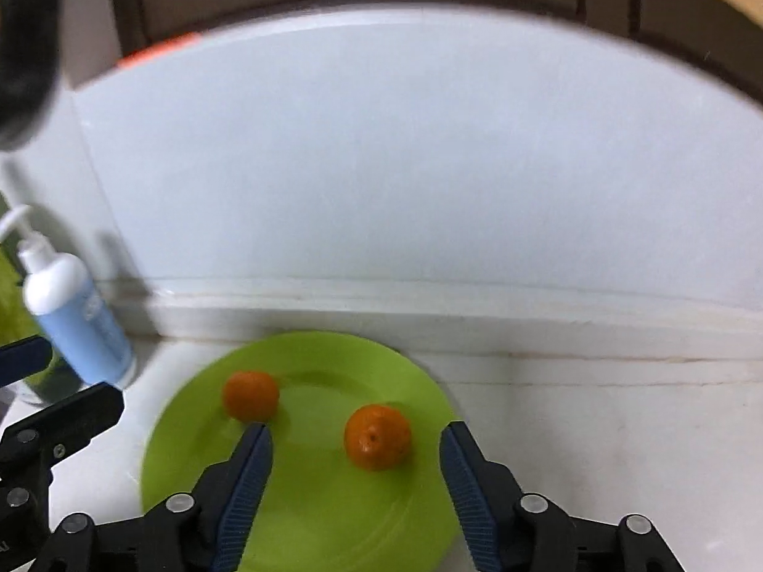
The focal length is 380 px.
object width the small orange fruit at x=376, y=433 - 41 millimetres
the green plate at x=342, y=541 range from camera - 204 millimetres
